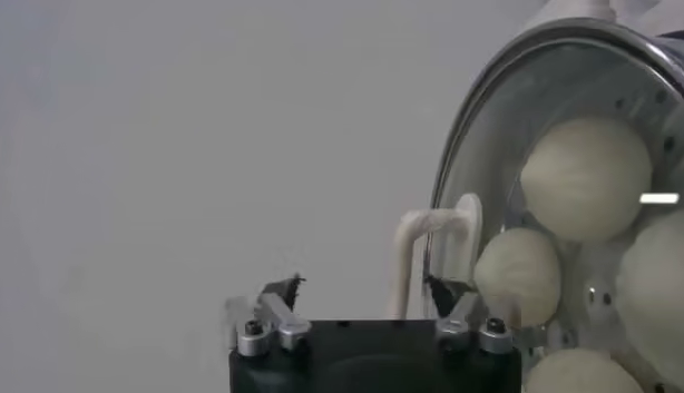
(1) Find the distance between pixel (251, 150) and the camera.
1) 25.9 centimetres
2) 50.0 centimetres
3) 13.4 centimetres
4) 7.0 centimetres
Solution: 2
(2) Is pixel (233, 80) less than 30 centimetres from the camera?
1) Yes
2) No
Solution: 2
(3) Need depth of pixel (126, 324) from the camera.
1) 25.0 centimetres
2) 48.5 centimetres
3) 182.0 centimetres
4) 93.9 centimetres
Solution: 2
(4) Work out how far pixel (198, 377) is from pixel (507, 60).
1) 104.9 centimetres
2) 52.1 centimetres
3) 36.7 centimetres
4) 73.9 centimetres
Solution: 2
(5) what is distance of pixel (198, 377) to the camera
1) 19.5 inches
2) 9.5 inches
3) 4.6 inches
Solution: 1
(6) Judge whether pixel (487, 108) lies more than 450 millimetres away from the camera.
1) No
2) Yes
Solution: 1
